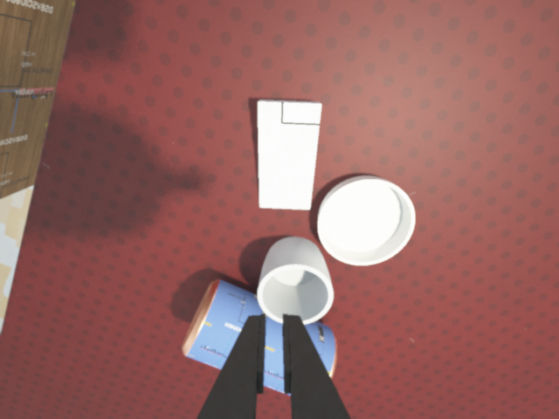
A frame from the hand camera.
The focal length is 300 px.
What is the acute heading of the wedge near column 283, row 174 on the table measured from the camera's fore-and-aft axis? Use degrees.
2
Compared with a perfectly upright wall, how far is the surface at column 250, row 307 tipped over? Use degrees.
9
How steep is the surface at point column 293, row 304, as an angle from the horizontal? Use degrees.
87
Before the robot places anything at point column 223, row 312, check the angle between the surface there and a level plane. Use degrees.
58
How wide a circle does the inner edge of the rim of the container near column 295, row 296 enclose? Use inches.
2.0
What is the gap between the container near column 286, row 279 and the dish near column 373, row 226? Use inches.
0.3
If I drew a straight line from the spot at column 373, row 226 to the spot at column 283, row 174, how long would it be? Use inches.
3.5
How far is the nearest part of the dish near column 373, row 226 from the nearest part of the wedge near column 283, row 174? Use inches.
0.3
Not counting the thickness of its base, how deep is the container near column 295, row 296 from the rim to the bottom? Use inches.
1.7
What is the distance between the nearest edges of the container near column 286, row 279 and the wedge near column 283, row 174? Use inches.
1.0
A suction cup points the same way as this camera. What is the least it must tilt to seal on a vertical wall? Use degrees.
66
